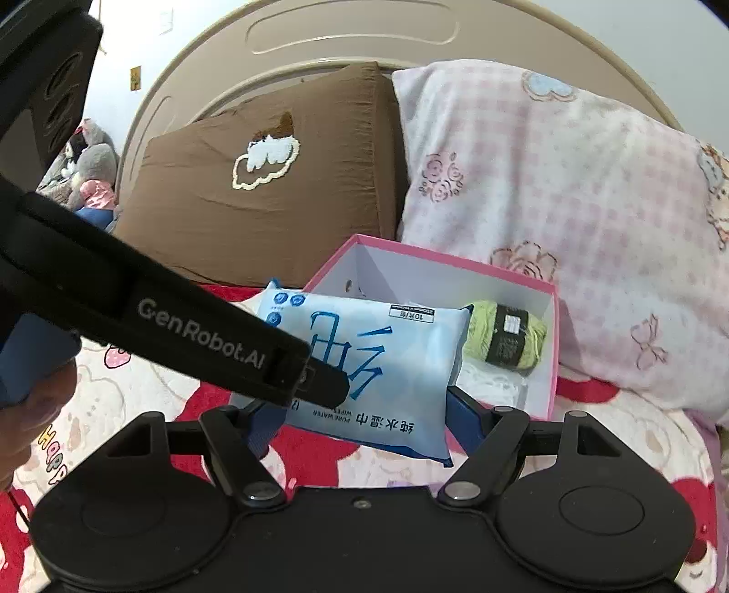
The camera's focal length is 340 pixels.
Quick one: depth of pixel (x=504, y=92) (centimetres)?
33.3 cm
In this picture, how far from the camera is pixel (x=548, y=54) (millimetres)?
314 mm
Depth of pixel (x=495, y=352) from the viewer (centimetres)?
38.6 cm
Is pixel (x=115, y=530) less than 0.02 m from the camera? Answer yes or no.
No
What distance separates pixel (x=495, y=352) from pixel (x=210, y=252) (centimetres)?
47.6 cm
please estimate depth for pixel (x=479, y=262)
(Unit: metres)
0.406 m
